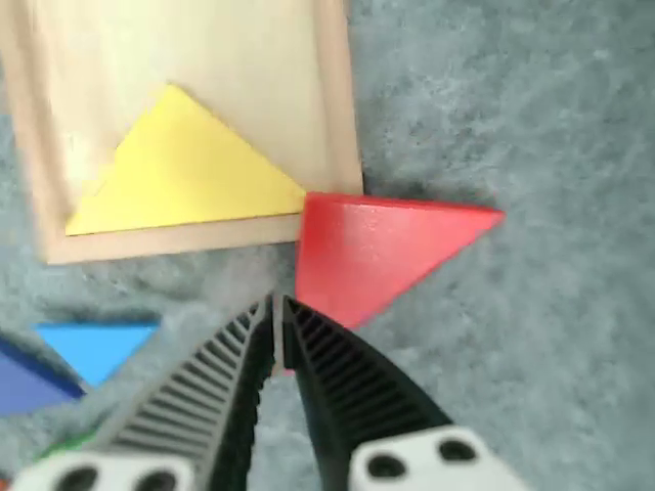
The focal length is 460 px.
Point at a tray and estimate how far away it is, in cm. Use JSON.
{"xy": [333, 92], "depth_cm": 14.5}
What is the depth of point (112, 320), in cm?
17.5
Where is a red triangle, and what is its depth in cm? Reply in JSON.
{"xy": [380, 251], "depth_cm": 14.9}
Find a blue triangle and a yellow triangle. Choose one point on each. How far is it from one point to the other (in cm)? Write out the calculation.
Blue triangle: at (98, 347), depth ≈ 17.1 cm
Yellow triangle: at (185, 174), depth ≈ 15.7 cm
Gap across the image ≈ 7.1 cm
Depth gap = 17.1 - 15.7 = 1.4 cm
Straight-line distance = √(gap across the image² + depth gap²) = √(7.1² + 1.4²) = 7.2 cm
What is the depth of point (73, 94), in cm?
15.6
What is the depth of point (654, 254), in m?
0.152
